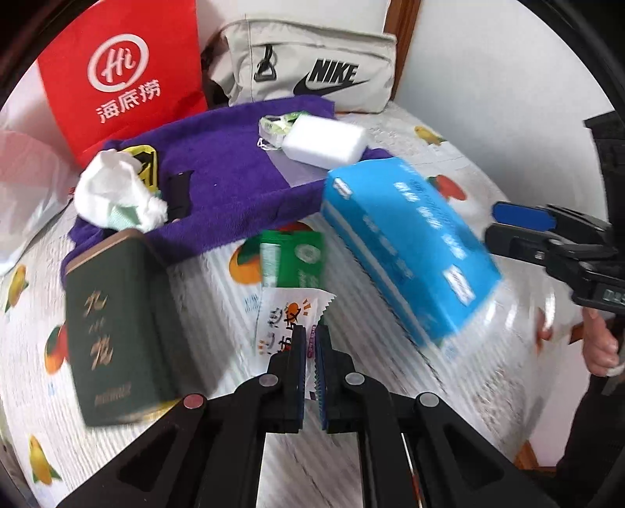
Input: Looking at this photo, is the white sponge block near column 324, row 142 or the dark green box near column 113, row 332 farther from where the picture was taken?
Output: white sponge block
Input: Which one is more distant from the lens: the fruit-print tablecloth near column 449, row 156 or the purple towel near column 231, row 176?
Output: fruit-print tablecloth
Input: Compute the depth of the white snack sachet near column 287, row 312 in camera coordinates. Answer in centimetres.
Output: 15.3
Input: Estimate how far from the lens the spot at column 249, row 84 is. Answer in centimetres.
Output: 26.6
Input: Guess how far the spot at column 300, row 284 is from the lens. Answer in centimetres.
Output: 18.5
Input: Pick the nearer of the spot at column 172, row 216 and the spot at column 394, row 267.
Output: spot at column 394, row 267
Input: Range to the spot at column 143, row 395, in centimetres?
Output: 8.7
